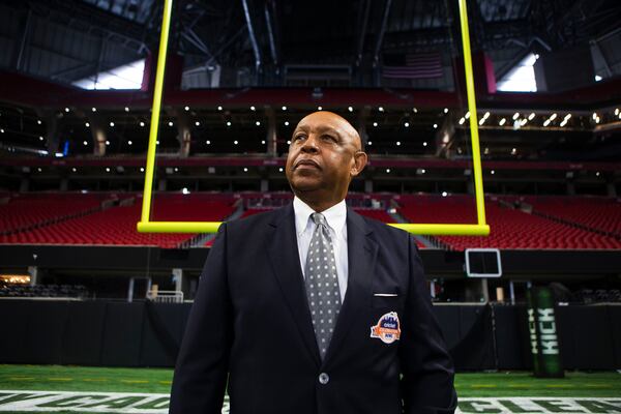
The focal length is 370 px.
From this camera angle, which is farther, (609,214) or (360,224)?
(609,214)

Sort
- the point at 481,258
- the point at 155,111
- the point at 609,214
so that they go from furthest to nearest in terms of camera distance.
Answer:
the point at 609,214 → the point at 481,258 → the point at 155,111

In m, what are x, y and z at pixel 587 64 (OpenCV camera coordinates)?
(15.90, -8.17, 21.48)

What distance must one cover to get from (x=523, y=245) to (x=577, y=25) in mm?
18897

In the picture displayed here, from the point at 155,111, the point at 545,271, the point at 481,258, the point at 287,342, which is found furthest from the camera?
the point at 545,271

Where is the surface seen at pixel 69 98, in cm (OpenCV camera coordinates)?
(-1334, -600, 2073)

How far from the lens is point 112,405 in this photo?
12.0 feet

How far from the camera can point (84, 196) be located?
67.8 feet

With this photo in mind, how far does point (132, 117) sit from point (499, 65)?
28.1 meters

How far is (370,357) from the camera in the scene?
126 centimetres

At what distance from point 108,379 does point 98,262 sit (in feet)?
28.8

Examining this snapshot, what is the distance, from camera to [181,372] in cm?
125

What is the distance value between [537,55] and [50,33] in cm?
3377

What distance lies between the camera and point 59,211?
1802cm

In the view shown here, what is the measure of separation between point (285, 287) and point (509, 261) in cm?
1300

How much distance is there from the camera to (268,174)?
2175 centimetres

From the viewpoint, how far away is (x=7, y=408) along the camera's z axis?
11.1 feet

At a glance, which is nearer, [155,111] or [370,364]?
[370,364]

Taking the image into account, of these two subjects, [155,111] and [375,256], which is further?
[155,111]

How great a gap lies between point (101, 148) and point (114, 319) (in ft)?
60.6

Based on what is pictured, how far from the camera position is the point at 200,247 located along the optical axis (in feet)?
42.6

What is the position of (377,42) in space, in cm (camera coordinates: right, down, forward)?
(445, -1094, 2495)

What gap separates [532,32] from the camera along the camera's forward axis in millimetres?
24859
